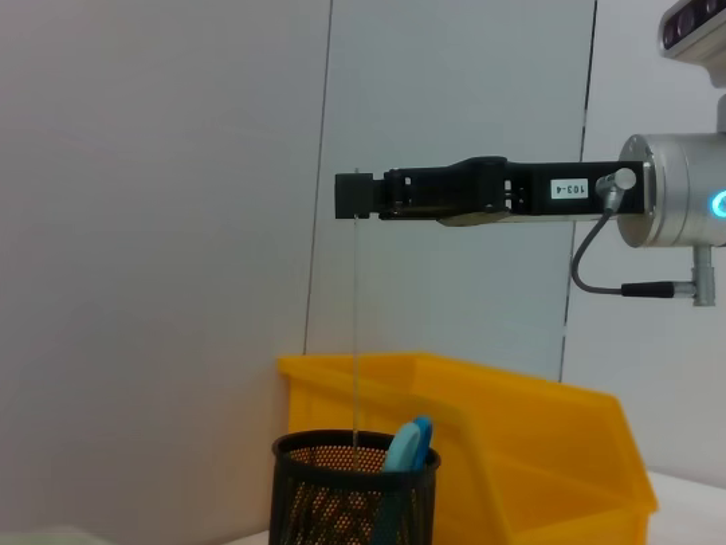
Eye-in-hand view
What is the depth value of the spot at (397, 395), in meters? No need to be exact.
around 0.48 meters
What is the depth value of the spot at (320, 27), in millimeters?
around 575 millimeters
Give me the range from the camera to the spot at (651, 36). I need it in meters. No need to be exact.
around 0.84 meters
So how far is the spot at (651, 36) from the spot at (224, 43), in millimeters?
around 511 millimeters
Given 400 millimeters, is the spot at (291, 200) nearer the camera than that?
no
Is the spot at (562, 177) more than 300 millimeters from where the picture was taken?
yes
